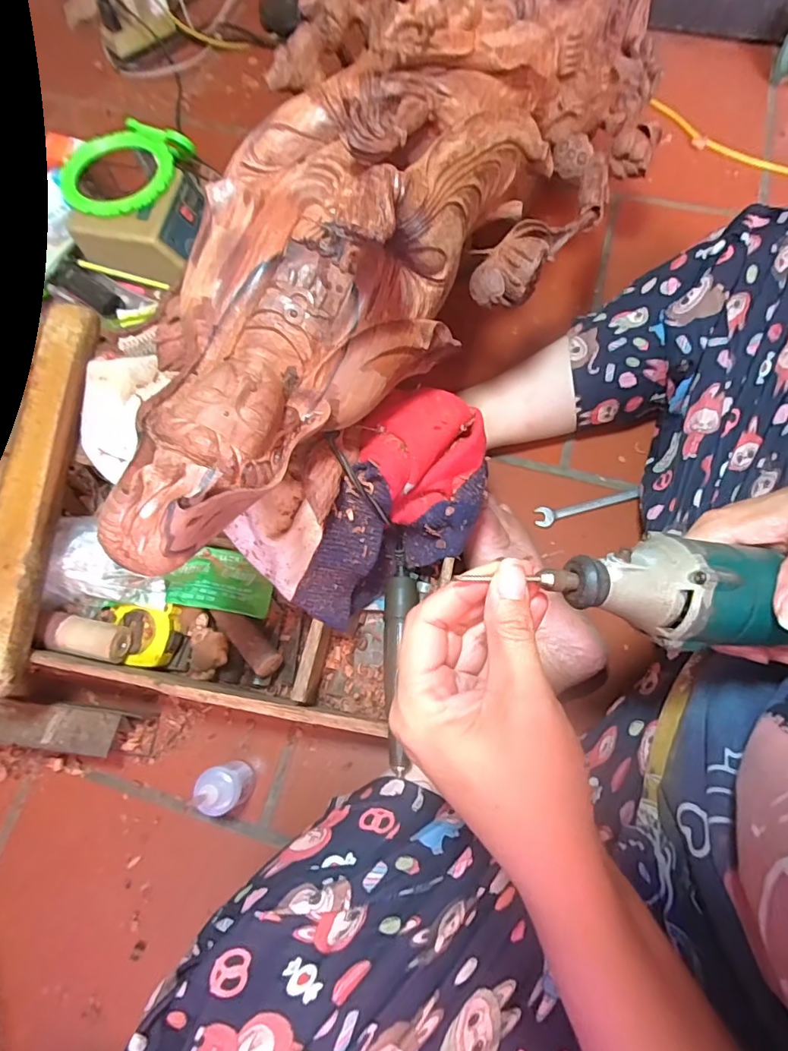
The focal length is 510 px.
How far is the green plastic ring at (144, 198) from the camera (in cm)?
59.8
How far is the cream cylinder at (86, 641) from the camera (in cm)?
41.6
